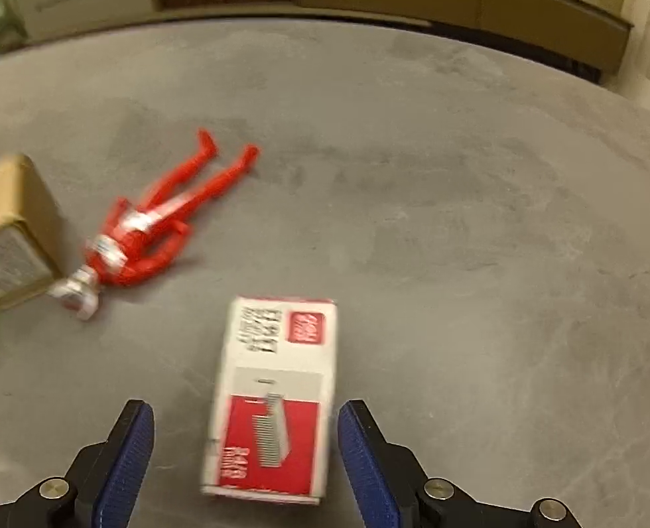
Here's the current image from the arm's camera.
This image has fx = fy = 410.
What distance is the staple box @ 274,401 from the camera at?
About 11.8 cm
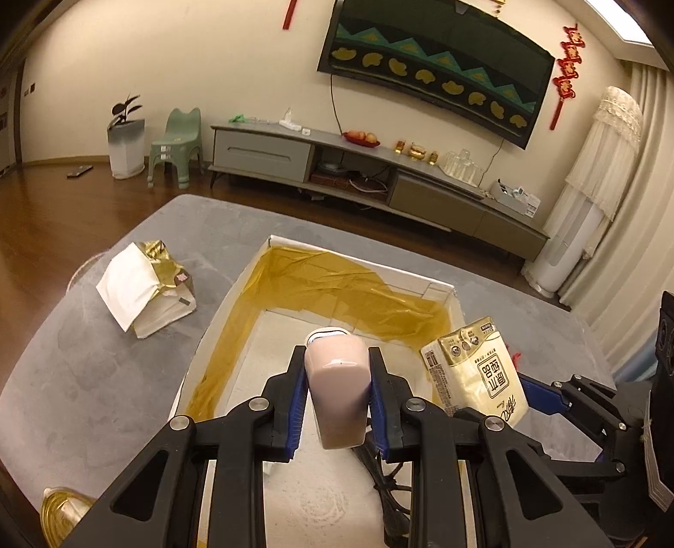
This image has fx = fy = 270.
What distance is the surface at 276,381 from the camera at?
About 9.0 cm
